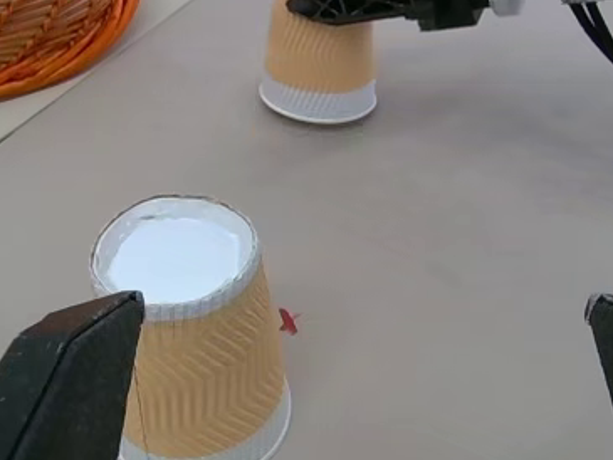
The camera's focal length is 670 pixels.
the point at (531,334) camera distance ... 28 cm
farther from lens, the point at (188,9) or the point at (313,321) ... the point at (188,9)
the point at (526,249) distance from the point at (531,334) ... 6 cm
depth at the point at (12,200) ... 35 cm
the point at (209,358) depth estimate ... 20 cm
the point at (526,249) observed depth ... 32 cm
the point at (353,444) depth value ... 24 cm
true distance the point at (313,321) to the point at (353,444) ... 6 cm
